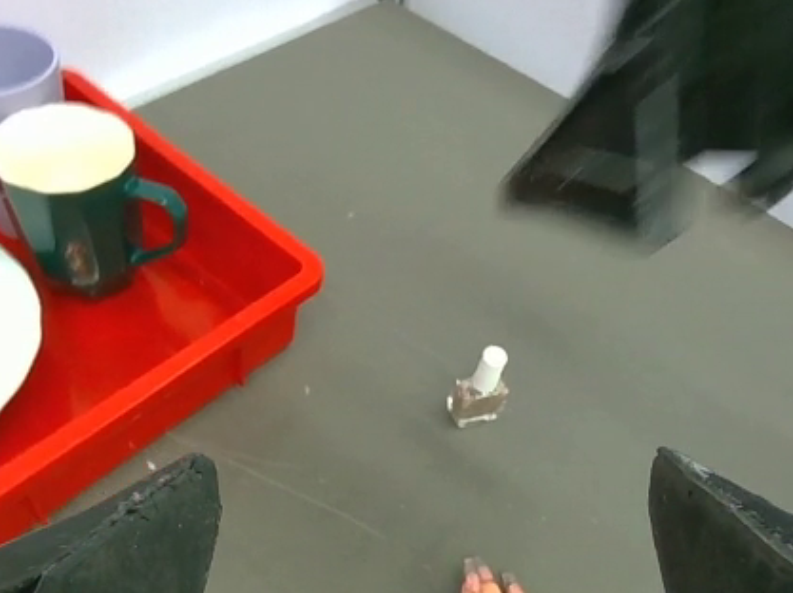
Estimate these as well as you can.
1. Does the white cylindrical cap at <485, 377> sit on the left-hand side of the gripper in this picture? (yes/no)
No.
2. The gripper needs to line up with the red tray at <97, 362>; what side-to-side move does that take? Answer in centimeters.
22.5 cm left.
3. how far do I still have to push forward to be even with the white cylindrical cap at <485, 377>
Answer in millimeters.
230 mm.
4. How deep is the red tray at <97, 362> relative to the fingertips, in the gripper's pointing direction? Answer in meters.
0.244 m.
